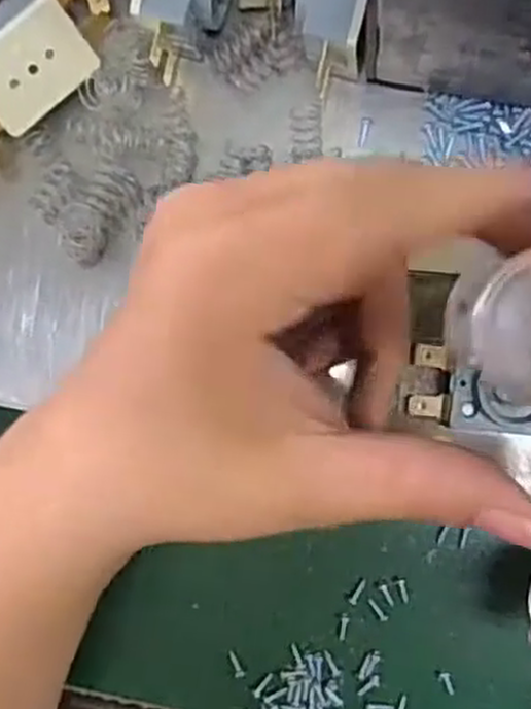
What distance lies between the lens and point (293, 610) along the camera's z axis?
28.7cm

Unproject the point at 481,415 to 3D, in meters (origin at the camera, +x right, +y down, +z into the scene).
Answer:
(0.062, 0.018, 0.226)

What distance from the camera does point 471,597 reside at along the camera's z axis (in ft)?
0.917

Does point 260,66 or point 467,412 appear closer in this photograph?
point 467,412

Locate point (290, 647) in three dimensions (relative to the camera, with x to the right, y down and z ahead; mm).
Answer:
(9, 108, 287)

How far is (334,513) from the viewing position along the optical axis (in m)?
0.185

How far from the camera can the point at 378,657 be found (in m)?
0.282

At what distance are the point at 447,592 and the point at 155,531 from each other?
0.409ft

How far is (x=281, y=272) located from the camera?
0.168 m

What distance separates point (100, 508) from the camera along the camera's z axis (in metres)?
0.205

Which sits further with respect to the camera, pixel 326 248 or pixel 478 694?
pixel 478 694

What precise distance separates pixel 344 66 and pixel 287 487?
14.3cm

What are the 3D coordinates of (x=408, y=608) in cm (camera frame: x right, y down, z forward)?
(5.2, 9.2, 28.1)

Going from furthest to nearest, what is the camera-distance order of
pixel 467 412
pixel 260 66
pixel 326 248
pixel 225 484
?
pixel 260 66 > pixel 467 412 > pixel 225 484 > pixel 326 248

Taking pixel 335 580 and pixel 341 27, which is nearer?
pixel 341 27

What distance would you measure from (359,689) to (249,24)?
0.757ft

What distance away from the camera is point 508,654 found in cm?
27.7

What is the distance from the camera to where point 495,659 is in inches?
10.95

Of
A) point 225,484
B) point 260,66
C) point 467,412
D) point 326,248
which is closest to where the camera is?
point 326,248

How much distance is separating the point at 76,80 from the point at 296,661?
0.693 ft

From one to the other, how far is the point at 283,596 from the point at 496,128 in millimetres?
176

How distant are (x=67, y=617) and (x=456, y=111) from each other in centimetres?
20.1

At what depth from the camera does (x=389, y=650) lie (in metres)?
0.282
